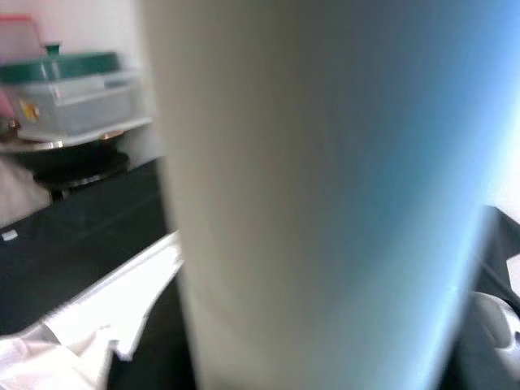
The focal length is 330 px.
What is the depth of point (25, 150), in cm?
71.6
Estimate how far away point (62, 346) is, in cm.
33.3
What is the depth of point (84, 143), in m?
0.790
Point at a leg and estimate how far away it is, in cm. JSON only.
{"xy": [325, 196], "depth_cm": 5.3}
